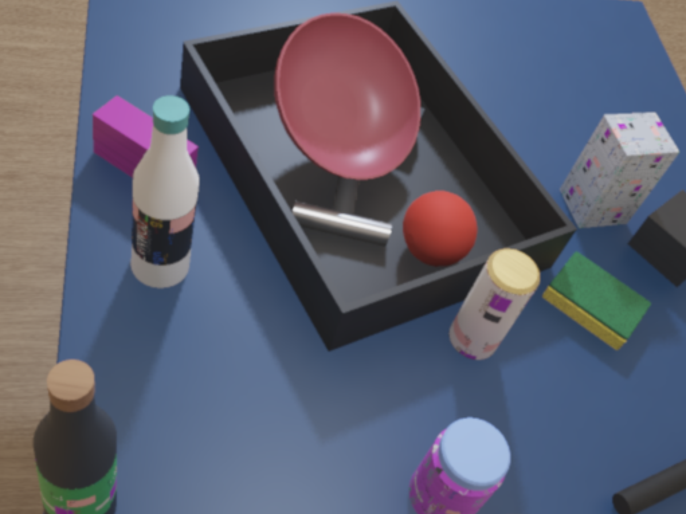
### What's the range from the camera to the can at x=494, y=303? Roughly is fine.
0.86 metres

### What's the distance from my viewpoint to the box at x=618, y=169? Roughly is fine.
1.00 metres

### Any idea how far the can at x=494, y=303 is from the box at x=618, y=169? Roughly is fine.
0.26 metres

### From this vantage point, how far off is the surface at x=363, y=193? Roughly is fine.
1.05 metres

